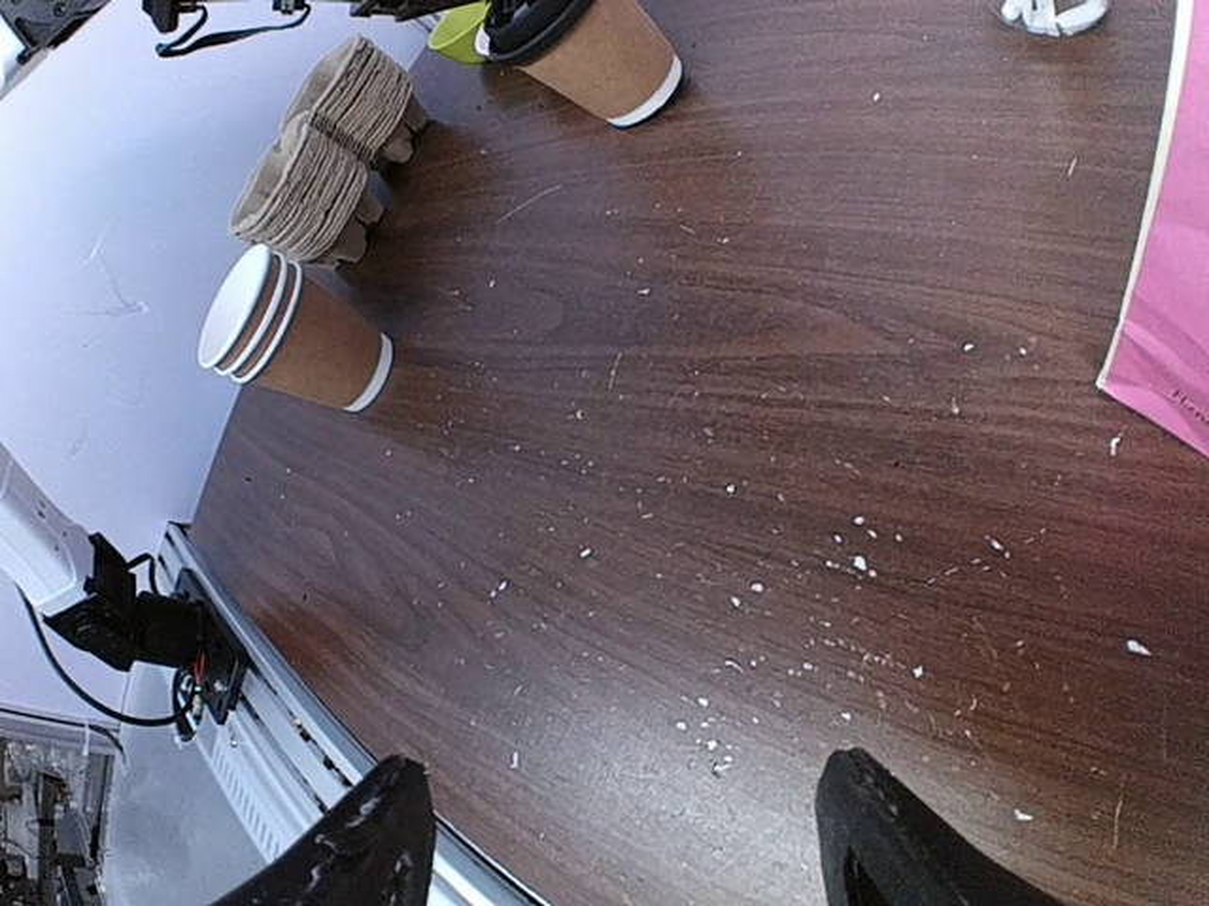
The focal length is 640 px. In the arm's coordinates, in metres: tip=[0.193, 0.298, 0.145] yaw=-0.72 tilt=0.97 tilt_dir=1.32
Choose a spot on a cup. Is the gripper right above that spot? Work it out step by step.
Cup: pixel (597, 51)
Spot straight below the gripper: (841, 741)
Gap right in the picture ≈ -0.049 m
Gap up in the picture ≈ 0.331 m
Picture right, in the arm's axes = (cos(yaw), sin(yaw)) = (cos(-0.72), sin(-0.72)) = (0.752, -0.659)
Picture up, in the arm's axes = (-sin(yaw), cos(yaw)) = (0.659, 0.752)
Move = gap right × picture right + gap up × picture up = -0.049 × (0.752, -0.659) + 0.331 × (0.659, 0.752) = (0.181, 0.281) m
New position = tip + move = (0.193, 0.298) + (0.181, 0.281) = (0.374, 0.579) m
Distance to move = √(0.181² + 0.281²) = 0.334 m
Lined up (within 0.02 m)? 0.334 ≥ 0.02, so no
